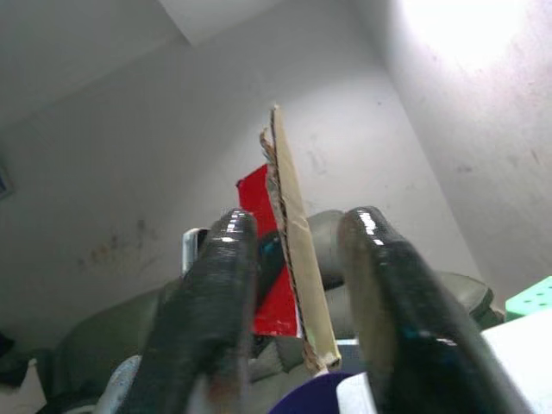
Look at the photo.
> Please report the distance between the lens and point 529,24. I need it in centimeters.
86.5 cm.
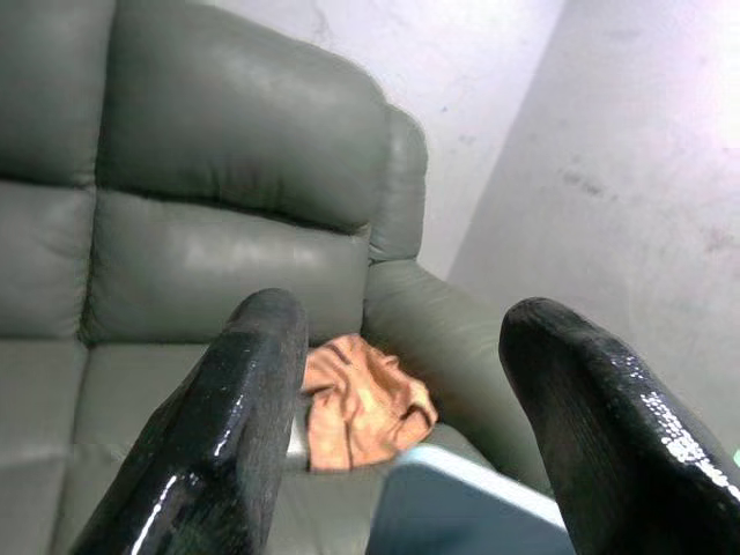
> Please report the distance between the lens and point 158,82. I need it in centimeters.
79.8 cm.
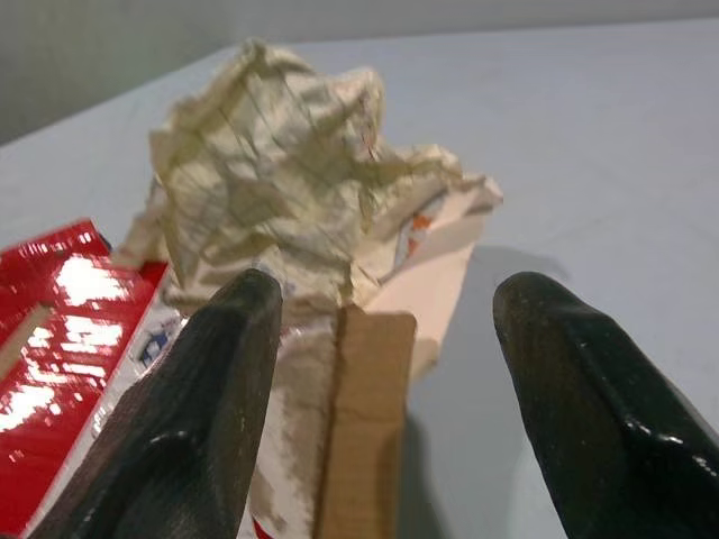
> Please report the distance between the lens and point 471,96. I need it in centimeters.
40.9 cm.
